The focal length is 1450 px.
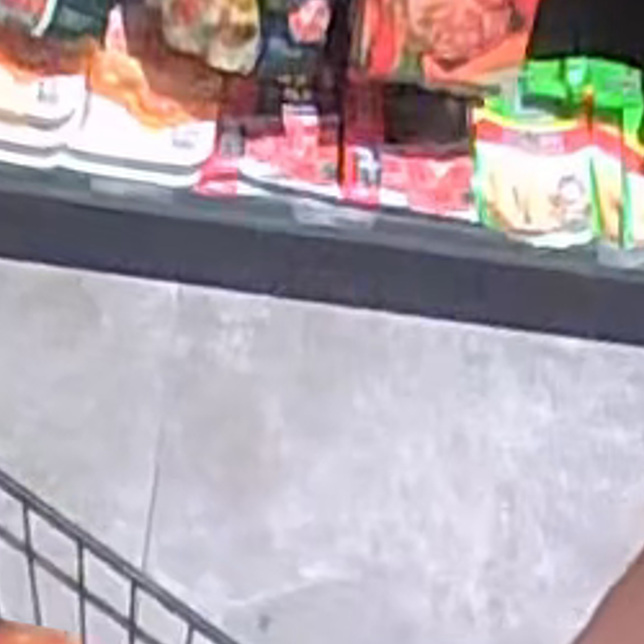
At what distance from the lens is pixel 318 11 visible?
140.4cm

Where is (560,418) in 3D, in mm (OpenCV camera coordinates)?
(267, 110, 1678)

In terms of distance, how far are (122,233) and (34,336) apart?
0.161 m

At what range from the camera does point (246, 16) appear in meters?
1.392

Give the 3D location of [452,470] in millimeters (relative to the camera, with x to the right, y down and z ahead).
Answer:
(137, 159, 1566)

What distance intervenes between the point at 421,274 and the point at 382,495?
0.861ft

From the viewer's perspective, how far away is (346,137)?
157.7 cm

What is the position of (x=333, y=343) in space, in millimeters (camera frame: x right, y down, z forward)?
(12, 25, 1672)

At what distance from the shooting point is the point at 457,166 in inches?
62.40

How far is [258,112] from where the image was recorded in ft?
5.199

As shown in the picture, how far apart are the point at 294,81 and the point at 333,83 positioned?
44 millimetres

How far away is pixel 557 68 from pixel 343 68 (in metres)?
0.232

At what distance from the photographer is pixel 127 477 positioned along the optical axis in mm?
1632

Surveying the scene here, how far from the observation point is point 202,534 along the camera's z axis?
168.1 centimetres

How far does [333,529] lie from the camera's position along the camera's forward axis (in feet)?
5.561

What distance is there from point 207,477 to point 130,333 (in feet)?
0.635

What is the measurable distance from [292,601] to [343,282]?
1.189 ft

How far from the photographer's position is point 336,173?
1579mm
